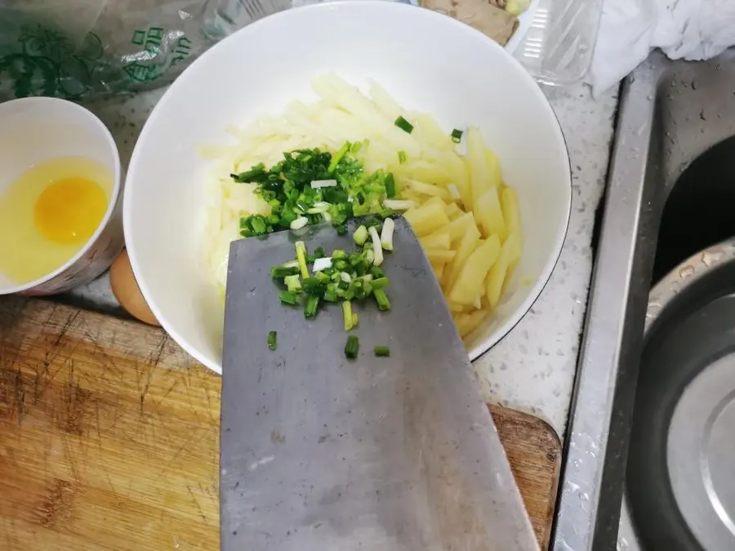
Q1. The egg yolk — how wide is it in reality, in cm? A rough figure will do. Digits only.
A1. 4

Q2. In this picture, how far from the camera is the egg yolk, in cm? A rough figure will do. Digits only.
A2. 46

